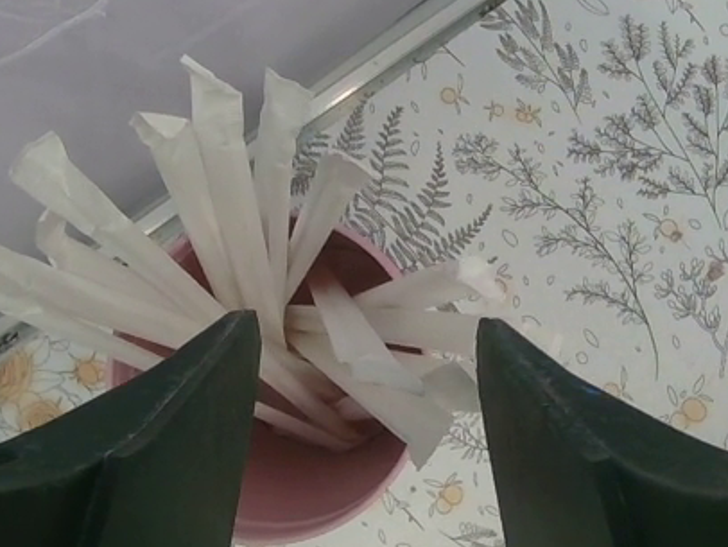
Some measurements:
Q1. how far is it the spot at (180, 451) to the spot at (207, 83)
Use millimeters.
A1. 109 mm.

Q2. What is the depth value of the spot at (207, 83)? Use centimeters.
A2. 17.4 cm.

